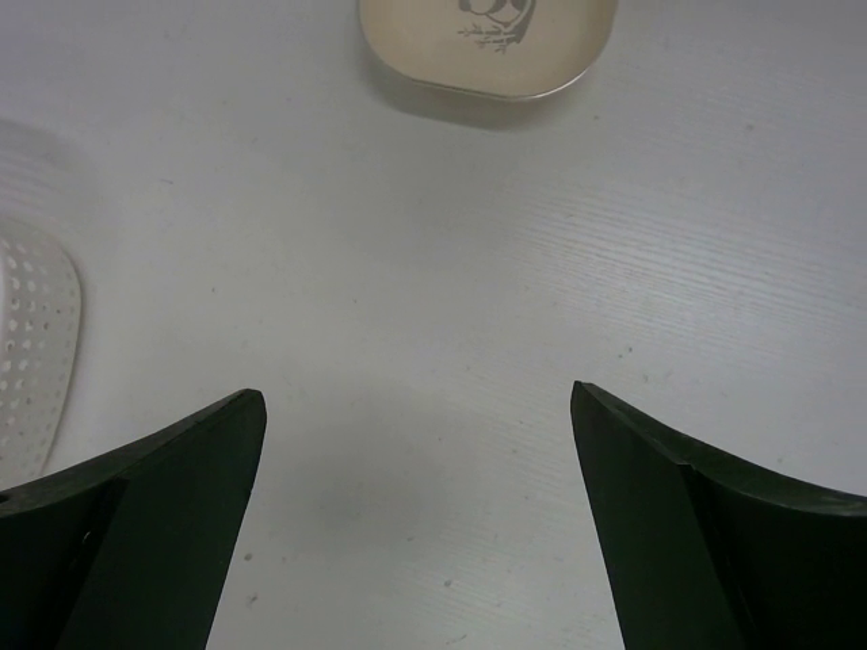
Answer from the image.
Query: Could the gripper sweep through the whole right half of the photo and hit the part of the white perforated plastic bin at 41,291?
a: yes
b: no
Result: b
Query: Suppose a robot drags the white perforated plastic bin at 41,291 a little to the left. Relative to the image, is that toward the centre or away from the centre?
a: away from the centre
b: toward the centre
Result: a
